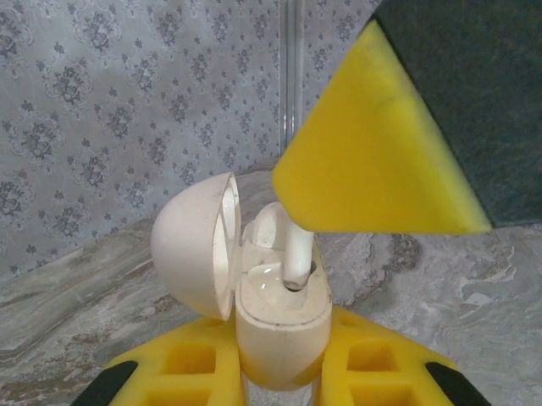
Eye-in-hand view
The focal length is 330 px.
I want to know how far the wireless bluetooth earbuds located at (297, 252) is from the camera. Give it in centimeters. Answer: Maybe 7 cm.
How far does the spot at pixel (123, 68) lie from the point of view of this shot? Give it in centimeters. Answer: About 51 cm.
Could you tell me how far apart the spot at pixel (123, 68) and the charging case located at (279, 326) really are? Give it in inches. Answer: Somewhere around 22 in.
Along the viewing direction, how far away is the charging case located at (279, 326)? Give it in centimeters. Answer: The charging case located at (279, 326) sits about 6 cm away.
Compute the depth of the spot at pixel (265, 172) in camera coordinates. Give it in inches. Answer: Estimated at 30 in.
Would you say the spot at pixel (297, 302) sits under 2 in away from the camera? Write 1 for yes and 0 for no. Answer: 0
